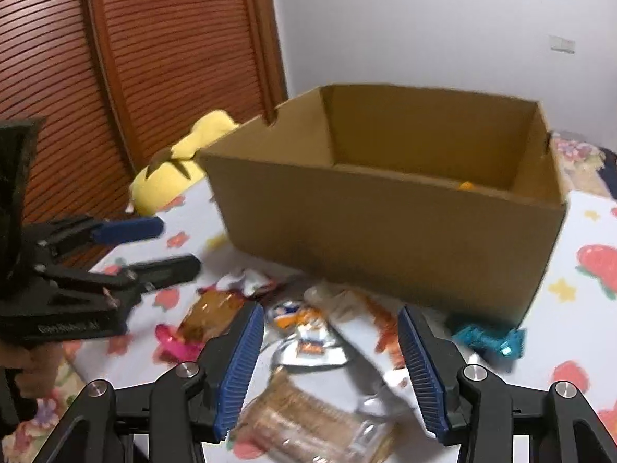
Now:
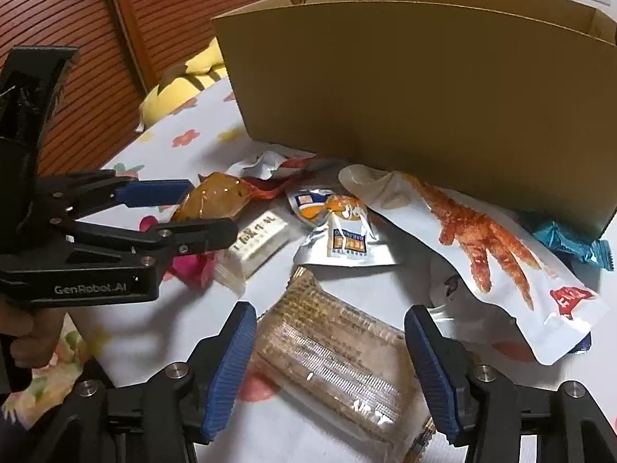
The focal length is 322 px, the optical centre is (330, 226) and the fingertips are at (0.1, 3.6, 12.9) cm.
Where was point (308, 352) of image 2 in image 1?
[284, 427]
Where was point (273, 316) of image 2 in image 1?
[259, 402]
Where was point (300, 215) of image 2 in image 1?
[276, 325]
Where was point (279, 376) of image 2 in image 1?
[266, 442]
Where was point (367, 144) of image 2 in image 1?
[328, 261]
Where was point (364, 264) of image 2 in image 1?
[322, 363]
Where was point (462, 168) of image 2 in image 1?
[401, 284]
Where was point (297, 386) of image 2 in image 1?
[277, 448]
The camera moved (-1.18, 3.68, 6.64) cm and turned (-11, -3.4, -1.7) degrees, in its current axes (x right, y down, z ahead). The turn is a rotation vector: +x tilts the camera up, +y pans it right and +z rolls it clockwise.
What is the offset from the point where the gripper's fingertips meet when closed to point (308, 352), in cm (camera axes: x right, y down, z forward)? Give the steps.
In image 1: (284, 427)
Lens distortion: too large to triangulate
Depth by eye ≈ 12.6 cm
Right of the camera ≈ -0.9 cm
Down from the camera ≈ 5.2 cm
From the fingertips = (right, down, depth) - fingertips = (-0.9, 5.2, 12.6) - (0.1, 3.6, 12.9) = (-1.0, 1.6, -0.3) cm
If I closed now, would that point be between the fingertips? maybe
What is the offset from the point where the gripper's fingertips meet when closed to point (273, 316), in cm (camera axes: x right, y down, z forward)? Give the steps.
In image 1: (259, 402)
Lens distortion: too large to triangulate
Depth by eye ≈ 14.1 cm
Right of the camera ≈ -2.6 cm
Down from the camera ≈ 4.1 cm
From the fingertips = (right, down, depth) - fingertips = (-2.6, 4.1, 14.1) - (0.1, 3.6, 12.9) = (-2.7, 0.5, 1.2) cm
If I closed now, would that point be between the fingertips? maybe
